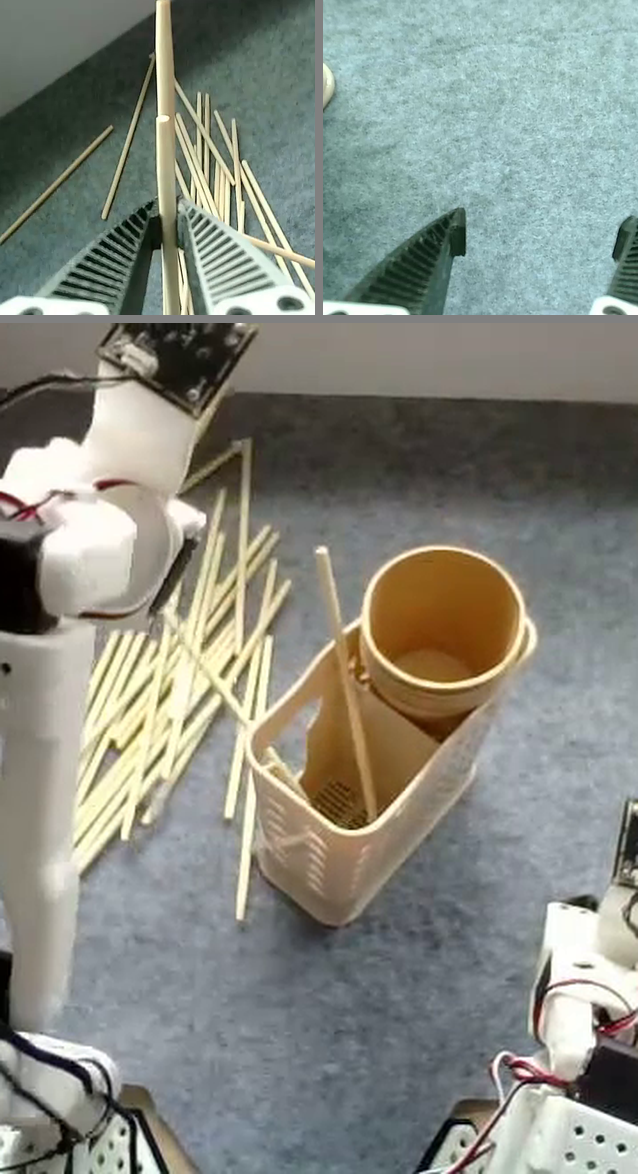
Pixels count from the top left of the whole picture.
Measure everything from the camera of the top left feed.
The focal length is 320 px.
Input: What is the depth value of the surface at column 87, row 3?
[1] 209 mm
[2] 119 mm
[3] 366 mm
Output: 3
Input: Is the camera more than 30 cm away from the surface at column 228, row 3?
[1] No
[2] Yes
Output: 2
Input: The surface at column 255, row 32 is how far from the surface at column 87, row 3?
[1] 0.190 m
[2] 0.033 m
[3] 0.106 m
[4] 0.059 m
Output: 1
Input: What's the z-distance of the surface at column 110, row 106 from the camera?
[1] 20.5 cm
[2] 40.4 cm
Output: 2
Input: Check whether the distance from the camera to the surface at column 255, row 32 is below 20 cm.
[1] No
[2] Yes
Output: 1
